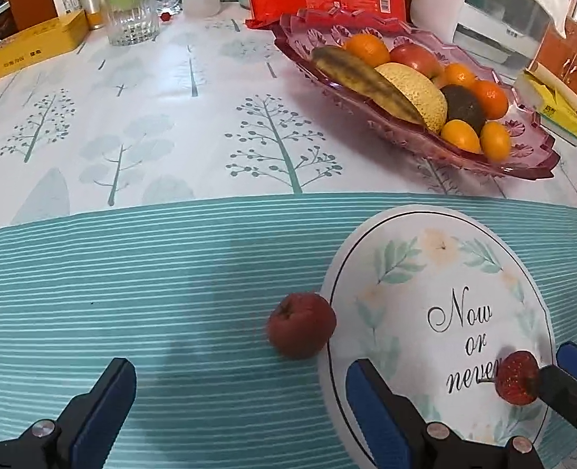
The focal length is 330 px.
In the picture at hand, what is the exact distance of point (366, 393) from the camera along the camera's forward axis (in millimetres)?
94

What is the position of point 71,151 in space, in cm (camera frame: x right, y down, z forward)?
(-17.7, -7.7, 22.3)

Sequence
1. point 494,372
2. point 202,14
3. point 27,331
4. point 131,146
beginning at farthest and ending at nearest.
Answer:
point 202,14 → point 131,146 → point 494,372 → point 27,331

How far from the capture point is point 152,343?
14.9cm

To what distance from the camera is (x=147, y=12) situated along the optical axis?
0.337 m

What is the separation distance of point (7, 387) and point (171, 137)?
0.215m

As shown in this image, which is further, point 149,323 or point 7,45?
point 7,45

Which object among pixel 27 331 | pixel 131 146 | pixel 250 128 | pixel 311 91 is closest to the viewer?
pixel 27 331

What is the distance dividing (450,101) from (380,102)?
0.364ft

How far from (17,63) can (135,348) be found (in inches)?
20.12

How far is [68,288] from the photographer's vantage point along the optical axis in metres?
0.158

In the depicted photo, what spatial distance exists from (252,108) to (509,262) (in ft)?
0.821

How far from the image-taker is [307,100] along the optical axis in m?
0.289

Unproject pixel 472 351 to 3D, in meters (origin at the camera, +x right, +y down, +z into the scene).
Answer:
(0.119, 0.067, 0.171)

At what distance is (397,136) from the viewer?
0.633ft

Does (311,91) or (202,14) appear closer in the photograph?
(311,91)

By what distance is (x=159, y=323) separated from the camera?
0.156 metres

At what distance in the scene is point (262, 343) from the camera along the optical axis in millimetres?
158

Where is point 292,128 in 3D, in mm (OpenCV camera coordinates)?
(5, -88, 260)

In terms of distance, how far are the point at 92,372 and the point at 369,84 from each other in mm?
231

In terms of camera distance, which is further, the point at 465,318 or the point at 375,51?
the point at 375,51

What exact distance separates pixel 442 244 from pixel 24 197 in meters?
0.317

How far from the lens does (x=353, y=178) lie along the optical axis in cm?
23.5
